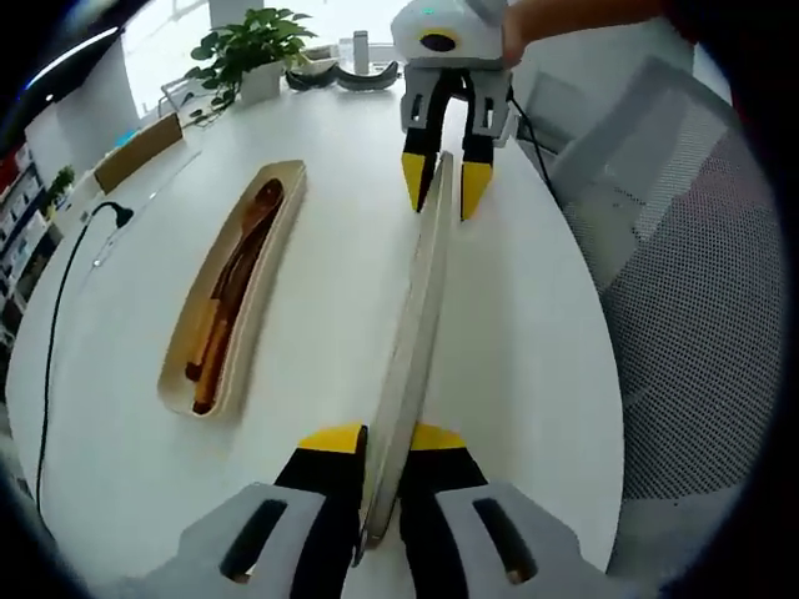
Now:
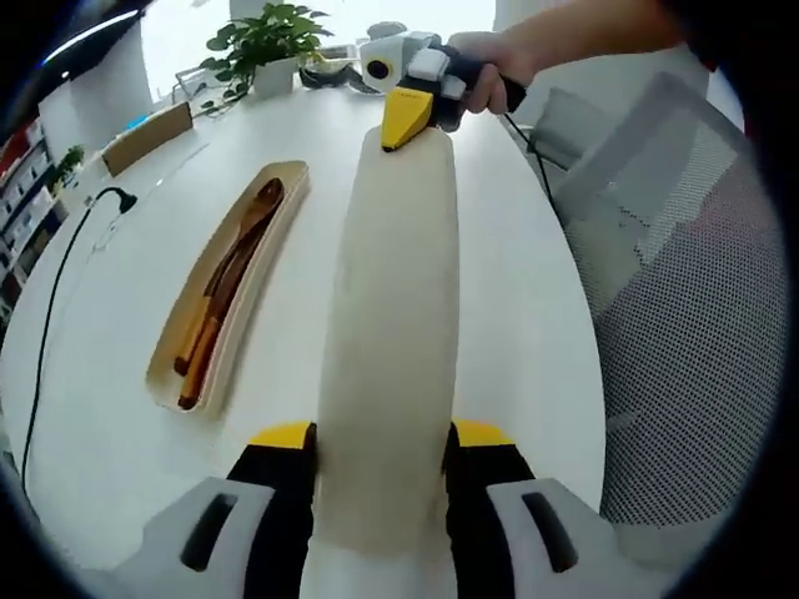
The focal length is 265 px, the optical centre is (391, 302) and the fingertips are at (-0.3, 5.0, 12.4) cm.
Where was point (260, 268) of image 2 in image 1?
[267, 268]
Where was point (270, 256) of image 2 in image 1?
[276, 255]
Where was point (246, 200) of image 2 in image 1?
[246, 202]
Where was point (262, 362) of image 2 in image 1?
[277, 361]
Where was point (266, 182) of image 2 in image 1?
[264, 183]
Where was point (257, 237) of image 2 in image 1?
[261, 238]
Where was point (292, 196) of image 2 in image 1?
[293, 195]
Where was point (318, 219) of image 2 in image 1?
[320, 216]
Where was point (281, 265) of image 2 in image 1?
[287, 264]
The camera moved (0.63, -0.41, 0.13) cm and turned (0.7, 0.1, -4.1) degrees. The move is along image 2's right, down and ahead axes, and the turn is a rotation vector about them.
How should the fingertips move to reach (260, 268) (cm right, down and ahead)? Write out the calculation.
Match in image 1: (267, 268)
Lens distortion: small
Corrected for the turn = (267, 268) rotated by (-0.7, -0.1, 4.1) degrees = (269, 262)
Disparity in x = 269 − 260 = 9 px, too small to triangulate
Estimated depth ≈ 16.3 cm
Right of the camera ≈ -8.9 cm
Down from the camera ≈ -2.3 cm
From the fingertips = (right, down, depth) − fingertips = (-8.9, -2.3, 16.3) − (-0.3, 5.0, 12.4) = (-8.6, -7.3, 3.9) cm
Would the fingertips close on that exact spot? no
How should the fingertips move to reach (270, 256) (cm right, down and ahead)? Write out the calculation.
Match in image 1: (276, 255)
Lens distortion: small
Corrected for the turn = (276, 255) rotated by (-0.7, -0.1, 4.1) degrees = (279, 250)
Disparity in x = 279 − 270 = 9 px, too small to triangulate
Estimated depth ≈ 17.6 cm
Right of the camera ≈ -8.8 cm
Down from the camera ≈ -3.4 cm
From the fingertips = (right, down, depth) − fingertips = (-8.8, -3.4, 17.6) − (-0.3, 5.0, 12.4) = (-8.5, -8.4, 5.2) cm
Would the fingertips close on that exact spot? no
